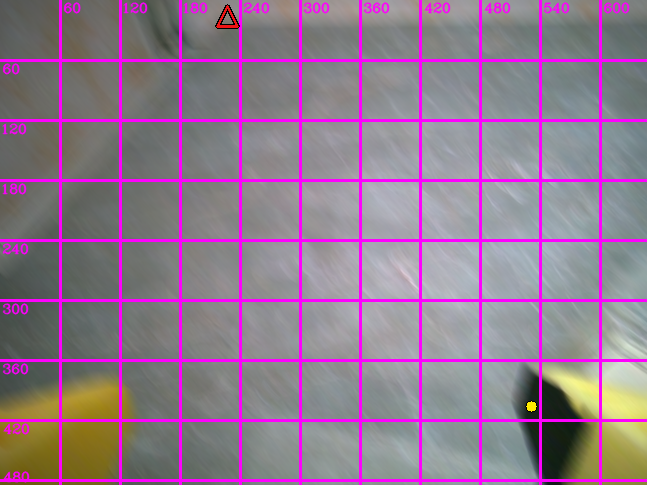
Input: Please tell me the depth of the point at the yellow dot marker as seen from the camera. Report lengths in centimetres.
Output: 8.9
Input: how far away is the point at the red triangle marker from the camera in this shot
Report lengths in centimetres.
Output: 43.6
